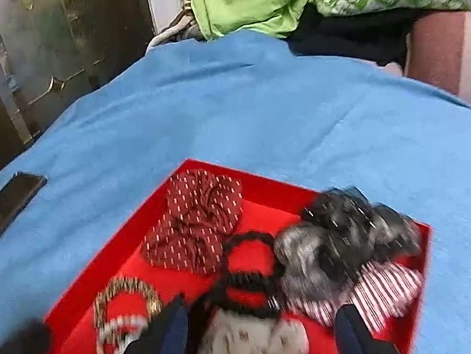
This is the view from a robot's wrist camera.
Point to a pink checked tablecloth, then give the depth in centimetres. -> The camera can't see the pink checked tablecloth from here.
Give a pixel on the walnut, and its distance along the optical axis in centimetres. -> I can't tell, because I don't see any walnut.
Find a black sheer scrunchie. Give the pixel, then the depth in centimetres. -> (341,240), 19 cm
Point to a dark red dotted scrunchie, then give the depth in centimetres. -> (195,226), 27 cm
